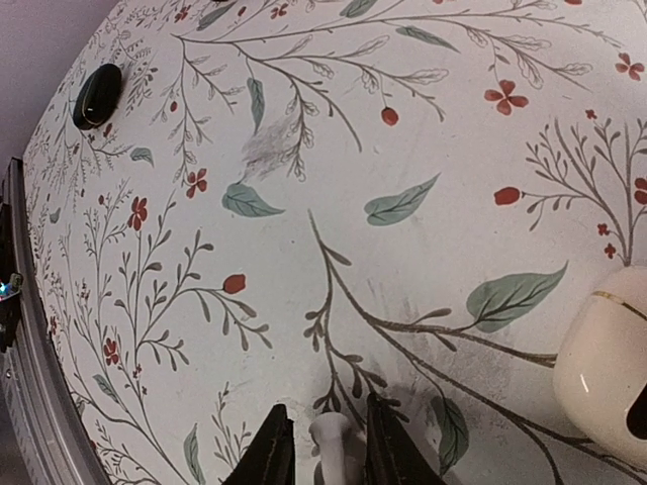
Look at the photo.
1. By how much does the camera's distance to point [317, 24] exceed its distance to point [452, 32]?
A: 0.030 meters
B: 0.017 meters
A
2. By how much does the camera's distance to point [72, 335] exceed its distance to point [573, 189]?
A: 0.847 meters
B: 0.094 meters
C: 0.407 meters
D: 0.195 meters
B
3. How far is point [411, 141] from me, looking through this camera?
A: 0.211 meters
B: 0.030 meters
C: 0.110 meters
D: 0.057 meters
C
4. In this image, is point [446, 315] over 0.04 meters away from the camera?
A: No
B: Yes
B
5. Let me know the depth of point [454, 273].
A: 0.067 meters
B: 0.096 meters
B
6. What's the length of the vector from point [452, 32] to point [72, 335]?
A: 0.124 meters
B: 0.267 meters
B
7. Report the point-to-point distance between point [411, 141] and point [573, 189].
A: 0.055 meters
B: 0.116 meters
A
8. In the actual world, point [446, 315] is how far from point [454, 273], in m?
0.013 meters
